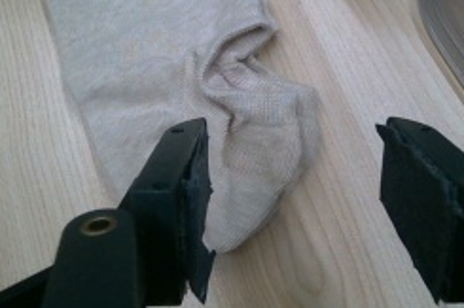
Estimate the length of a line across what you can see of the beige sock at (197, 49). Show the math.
True size ≈ 8.8 cm
Opposite edges: (74, 100), (270, 19)
Size in pixels = √((270 - 74)² + (100 - 19)²) = 212 px
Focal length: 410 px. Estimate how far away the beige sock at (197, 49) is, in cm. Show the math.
Depth = focal length × true size / size in pixels = 410 × 8.8 / 212 = 17.0 cm
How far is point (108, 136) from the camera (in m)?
0.165
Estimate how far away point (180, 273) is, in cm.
7.3
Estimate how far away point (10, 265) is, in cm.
14.9
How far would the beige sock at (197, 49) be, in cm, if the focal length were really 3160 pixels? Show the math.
Depth = focal length × true size / size in pixels = 3160 × 8.8 / 212 = 131.2 cm
